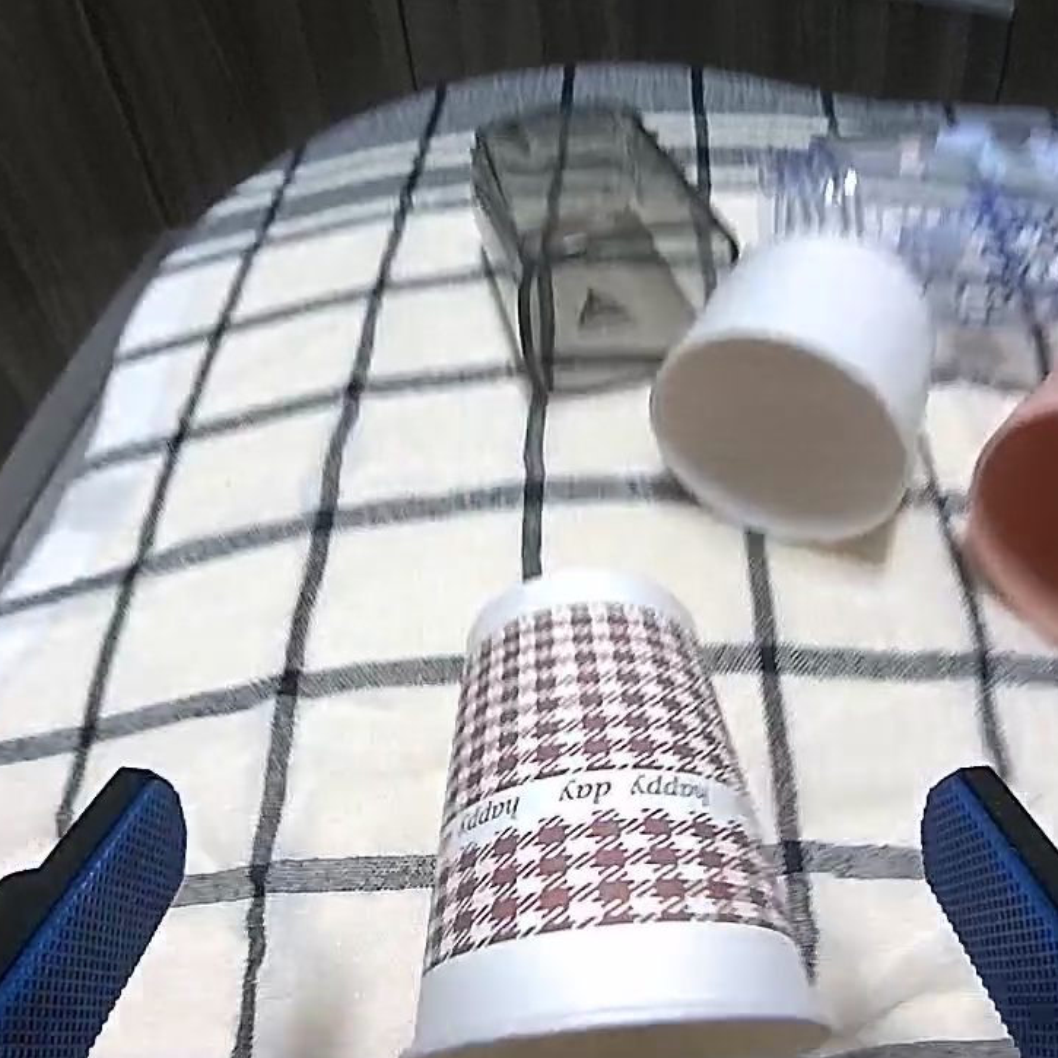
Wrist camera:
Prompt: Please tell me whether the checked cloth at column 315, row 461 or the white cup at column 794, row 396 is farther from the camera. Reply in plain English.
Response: From the camera's viewpoint, the farther of the checked cloth at column 315, row 461 and the white cup at column 794, row 396 is the checked cloth.

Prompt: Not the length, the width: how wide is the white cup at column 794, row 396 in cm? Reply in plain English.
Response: The white cup at column 794, row 396 is roughly 6.2 cm across.

